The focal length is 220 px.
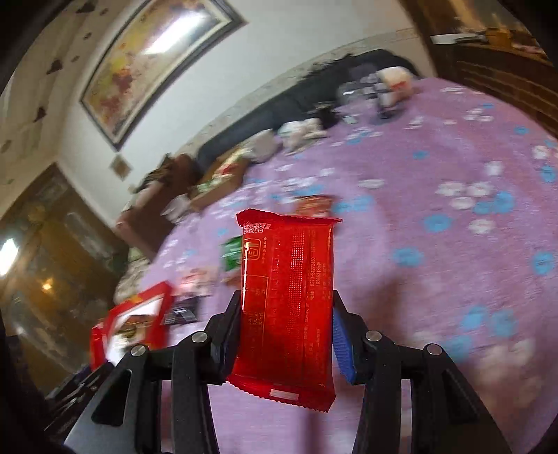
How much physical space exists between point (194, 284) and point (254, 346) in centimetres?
22.6

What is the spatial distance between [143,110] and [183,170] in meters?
0.856

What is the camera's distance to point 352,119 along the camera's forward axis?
42.5 centimetres

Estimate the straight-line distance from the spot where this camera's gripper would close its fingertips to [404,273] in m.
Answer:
0.097

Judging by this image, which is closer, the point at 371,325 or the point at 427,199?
the point at 371,325

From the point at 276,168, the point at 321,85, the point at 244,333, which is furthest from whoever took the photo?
the point at 321,85

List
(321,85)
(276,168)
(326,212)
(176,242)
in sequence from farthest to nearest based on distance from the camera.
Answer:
1. (321,85)
2. (176,242)
3. (276,168)
4. (326,212)

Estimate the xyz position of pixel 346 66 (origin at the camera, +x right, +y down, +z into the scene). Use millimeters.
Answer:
(416, -1167, 1041)

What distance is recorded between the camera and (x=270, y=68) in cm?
124.0

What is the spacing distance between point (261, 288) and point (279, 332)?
2.3 cm

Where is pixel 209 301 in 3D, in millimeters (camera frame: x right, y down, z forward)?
(-100, 81, 265)

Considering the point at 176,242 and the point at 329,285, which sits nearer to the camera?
the point at 329,285

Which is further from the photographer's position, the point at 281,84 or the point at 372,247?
the point at 281,84

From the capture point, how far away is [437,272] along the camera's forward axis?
0.434ft

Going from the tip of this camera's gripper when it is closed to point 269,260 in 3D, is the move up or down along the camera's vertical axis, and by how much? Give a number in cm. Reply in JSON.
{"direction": "up", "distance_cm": 2.7}

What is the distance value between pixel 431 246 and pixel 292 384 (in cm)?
14.9

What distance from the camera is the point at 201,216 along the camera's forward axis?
0.520 metres

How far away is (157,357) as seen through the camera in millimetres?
62

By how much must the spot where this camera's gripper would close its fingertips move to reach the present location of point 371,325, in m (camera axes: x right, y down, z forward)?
(0.063, 0.025, 0.010)

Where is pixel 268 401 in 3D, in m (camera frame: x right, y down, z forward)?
(-0.013, 0.128, 0.135)

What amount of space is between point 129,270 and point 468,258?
9.974ft

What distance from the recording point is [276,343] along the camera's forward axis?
0.092 meters

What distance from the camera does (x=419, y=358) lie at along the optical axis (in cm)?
6.0

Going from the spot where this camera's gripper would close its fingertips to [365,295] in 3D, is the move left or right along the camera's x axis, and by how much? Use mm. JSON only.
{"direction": "right", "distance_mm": 63}

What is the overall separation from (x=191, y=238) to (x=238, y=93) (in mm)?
1520

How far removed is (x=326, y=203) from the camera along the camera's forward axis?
252mm

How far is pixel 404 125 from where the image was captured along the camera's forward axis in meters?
0.295
